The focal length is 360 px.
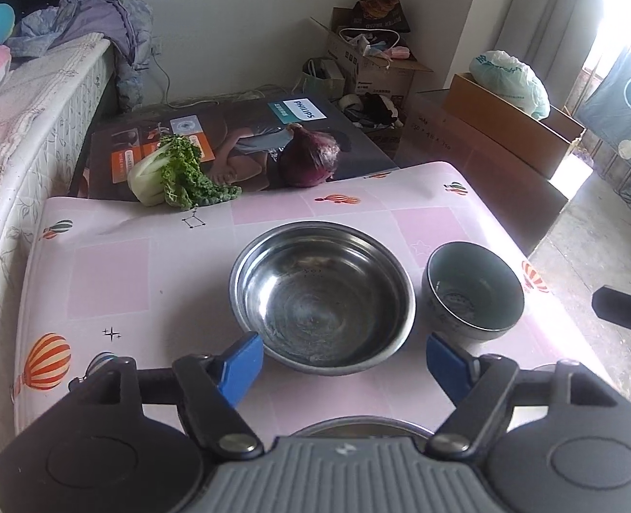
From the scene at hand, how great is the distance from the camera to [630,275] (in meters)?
1.225

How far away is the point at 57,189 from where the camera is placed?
651 millimetres

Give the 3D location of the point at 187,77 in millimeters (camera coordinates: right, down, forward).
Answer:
(-642, -866, 1529)

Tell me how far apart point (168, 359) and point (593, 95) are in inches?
104.69

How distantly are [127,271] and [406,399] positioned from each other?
1.058 feet

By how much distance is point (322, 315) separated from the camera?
35.9cm

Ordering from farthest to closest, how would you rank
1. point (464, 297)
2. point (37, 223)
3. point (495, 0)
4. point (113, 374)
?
1. point (495, 0)
2. point (37, 223)
3. point (464, 297)
4. point (113, 374)

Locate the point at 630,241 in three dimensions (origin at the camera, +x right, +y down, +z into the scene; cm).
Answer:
(171.9, -8.1, 140.9)

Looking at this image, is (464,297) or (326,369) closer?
(326,369)

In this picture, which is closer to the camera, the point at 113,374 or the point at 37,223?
the point at 113,374

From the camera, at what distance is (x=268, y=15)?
1415 millimetres

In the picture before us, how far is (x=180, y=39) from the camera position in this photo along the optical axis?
4.488 feet

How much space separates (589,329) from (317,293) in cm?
118.7

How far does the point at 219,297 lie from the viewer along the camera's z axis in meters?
0.362

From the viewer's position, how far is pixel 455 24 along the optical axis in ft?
3.807

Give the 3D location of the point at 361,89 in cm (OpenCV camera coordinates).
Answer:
(19.4, -74.6, 147.7)

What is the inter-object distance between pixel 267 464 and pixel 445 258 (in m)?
0.356

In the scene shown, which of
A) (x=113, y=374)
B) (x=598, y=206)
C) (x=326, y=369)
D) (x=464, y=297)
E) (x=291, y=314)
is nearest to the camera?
(x=113, y=374)

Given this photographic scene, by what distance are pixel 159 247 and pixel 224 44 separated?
1.479 metres

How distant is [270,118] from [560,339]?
66.8cm

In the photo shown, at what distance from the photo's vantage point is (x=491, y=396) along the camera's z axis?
72 mm

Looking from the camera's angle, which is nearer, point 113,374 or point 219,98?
point 113,374

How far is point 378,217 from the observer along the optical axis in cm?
46.7
